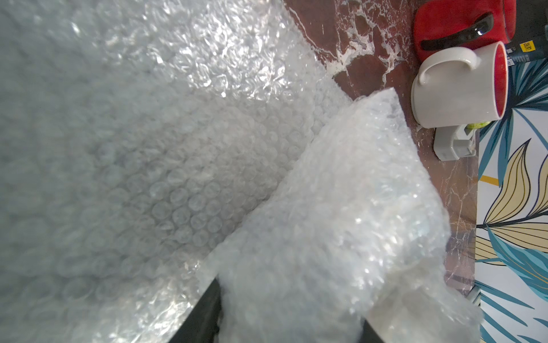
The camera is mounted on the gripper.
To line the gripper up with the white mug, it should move 0.227 metres right and 0.066 metres up.
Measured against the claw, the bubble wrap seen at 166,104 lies left.
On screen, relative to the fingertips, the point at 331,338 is lower.
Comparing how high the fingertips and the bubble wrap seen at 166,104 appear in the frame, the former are lower.
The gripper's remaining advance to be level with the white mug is 0.186 metres.
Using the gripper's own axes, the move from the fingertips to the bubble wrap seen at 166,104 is 0.061 metres left, 0.070 metres up and 0.051 metres forward.
